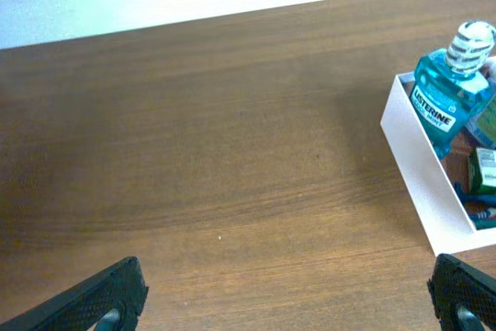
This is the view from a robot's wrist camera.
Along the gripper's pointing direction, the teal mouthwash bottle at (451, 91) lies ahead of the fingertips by 21 cm.
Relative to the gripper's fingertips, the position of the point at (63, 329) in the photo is lower.
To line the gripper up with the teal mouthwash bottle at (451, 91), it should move 15 cm right and 1 cm up.
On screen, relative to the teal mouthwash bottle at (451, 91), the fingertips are lower.
